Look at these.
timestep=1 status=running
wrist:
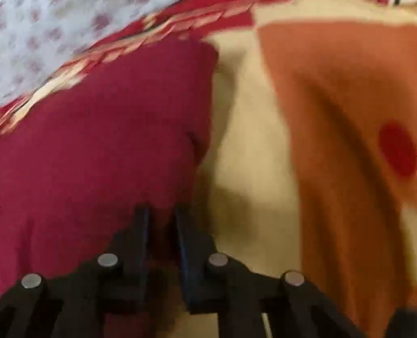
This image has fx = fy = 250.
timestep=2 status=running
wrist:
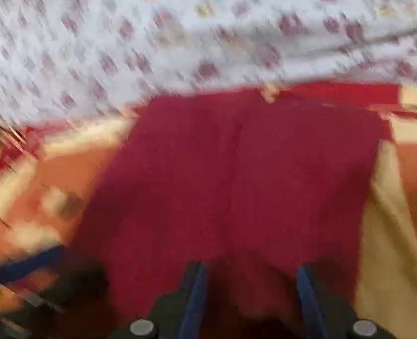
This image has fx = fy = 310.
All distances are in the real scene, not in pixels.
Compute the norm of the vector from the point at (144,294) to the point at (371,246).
13.7 centimetres
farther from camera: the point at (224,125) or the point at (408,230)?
The point at (224,125)
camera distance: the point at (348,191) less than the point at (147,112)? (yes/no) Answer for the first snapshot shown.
Yes
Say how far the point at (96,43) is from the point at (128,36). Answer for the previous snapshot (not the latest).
7.2 centimetres
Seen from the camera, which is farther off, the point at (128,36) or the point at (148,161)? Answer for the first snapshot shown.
The point at (128,36)
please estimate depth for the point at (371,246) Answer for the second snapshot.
16.4 centimetres
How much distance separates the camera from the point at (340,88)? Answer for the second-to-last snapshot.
13.2 centimetres
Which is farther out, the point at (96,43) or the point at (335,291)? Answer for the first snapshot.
The point at (96,43)
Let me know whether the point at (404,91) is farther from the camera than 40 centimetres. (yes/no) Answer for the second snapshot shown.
No
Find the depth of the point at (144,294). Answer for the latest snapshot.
15.1 centimetres
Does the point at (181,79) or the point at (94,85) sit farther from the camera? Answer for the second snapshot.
The point at (94,85)
